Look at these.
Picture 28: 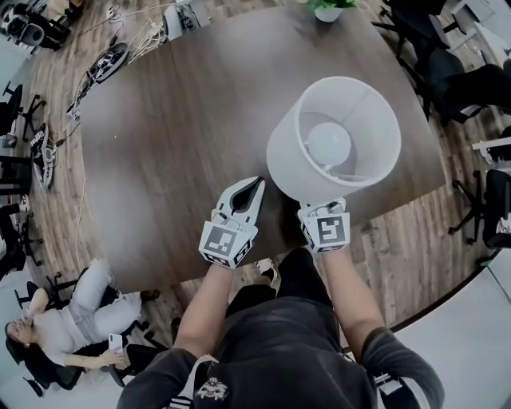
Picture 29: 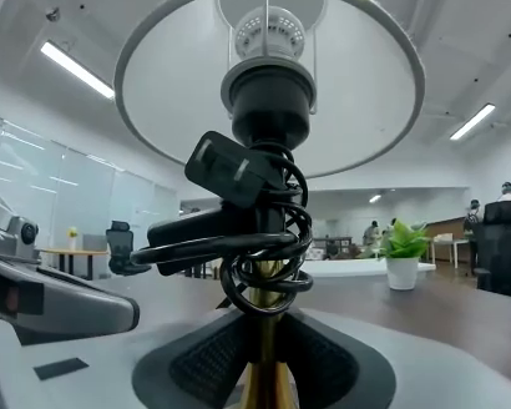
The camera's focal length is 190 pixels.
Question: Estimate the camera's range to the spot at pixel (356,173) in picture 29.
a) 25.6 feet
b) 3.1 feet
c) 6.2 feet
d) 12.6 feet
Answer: d

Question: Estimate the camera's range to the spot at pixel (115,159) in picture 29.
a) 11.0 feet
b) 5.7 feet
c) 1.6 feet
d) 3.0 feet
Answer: a

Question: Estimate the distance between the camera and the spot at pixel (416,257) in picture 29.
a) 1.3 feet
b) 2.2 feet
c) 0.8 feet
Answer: a

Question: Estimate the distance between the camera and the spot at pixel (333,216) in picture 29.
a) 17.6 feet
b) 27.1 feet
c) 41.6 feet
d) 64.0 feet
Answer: a

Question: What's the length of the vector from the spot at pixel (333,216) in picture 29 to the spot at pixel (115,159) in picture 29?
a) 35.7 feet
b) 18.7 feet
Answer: b

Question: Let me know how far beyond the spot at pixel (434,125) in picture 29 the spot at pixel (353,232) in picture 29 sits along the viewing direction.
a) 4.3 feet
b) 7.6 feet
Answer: b

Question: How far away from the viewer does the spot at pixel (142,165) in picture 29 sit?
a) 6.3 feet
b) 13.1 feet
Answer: b

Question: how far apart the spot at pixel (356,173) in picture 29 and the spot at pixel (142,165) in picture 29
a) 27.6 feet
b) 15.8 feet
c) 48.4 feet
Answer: b

